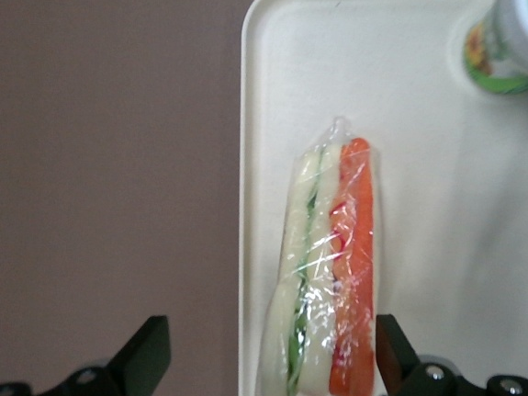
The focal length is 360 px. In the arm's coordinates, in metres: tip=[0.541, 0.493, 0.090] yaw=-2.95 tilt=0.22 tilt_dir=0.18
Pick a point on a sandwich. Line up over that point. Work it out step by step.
Sandwich: at (324, 274)
Where the gripper would land: (279, 313)
Gap right in the image ≈ 0.019 m
Gap up in the image ≈ 0.014 m
Image right, in the arm's axes = (cos(yaw), sin(yaw)) = (cos(-2.95), sin(-2.95)) = (-0.982, -0.190)
Image up, in the arm's axes = (-sin(yaw), cos(yaw)) = (0.190, -0.982)
Move = gap right × image right + gap up × image up = 0.019 × (-0.982, -0.190) + 0.014 × (0.190, -0.982) = (-0.016, -0.017) m
Goal = tip + move = (0.541, 0.493) + (-0.016, -0.017) = (0.525, 0.476) m
Length of the move = √((-0.016)² + (-0.017)²) = 0.023 m
Lined up to begin with (within 0.02 m)? 0.023 ≥ 0.02, so no
